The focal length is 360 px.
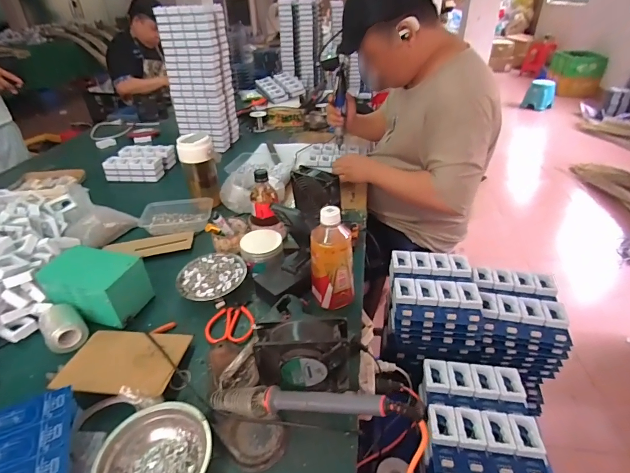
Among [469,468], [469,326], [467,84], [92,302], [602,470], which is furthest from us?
[602,470]

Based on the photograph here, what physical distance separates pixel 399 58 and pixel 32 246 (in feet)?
3.043

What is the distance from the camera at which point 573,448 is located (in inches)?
51.60

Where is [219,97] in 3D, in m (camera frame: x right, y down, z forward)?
(-0.338, -0.492, 1.262)

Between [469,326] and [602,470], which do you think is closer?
[469,326]

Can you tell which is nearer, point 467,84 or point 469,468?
point 469,468

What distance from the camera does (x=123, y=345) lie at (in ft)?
1.843

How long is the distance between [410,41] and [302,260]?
622 mm

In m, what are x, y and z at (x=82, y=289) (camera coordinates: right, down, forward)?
(-0.395, 0.091, 0.606)

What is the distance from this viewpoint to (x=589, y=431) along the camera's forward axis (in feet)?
4.383

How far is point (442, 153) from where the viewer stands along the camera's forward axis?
852 mm

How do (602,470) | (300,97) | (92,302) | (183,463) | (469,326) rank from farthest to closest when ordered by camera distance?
(300,97)
(602,470)
(469,326)
(92,302)
(183,463)

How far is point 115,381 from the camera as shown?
0.493 metres

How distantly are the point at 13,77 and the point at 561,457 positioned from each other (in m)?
2.588

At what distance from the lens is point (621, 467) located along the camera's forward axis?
1.250 meters

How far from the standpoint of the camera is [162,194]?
1.152 meters

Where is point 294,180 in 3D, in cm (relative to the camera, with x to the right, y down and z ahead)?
(-5.1, -13.9, 88.1)

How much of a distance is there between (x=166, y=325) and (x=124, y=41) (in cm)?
235.2

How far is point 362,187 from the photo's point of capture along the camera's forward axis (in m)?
1.066

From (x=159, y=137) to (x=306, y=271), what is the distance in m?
1.128

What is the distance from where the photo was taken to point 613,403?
1.423 m

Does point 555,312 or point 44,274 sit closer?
point 44,274

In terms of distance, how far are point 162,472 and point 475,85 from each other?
0.924 metres
